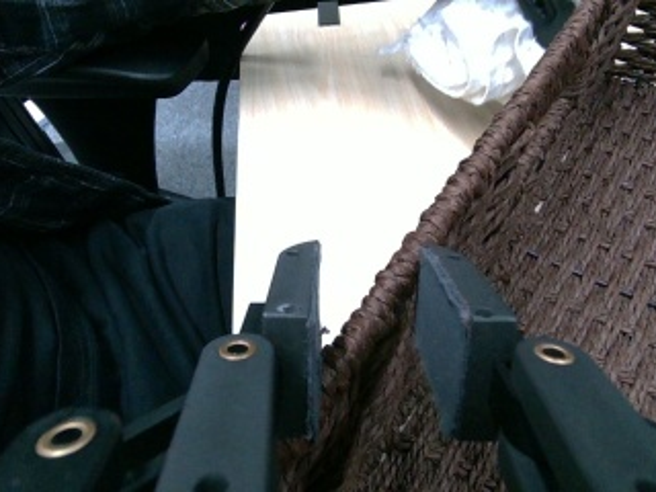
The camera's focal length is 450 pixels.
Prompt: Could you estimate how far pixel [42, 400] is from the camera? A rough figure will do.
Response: 23 centimetres.

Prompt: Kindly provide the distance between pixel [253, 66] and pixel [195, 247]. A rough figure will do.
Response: 16 centimetres.

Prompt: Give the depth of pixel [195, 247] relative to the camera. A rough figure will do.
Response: 35 centimetres.

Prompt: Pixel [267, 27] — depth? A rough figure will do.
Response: 42 centimetres.

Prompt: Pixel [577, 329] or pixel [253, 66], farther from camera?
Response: Pixel [253, 66].

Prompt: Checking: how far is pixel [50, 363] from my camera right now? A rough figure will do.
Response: 24 centimetres.

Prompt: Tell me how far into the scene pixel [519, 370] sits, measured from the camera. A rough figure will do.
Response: 7 centimetres.

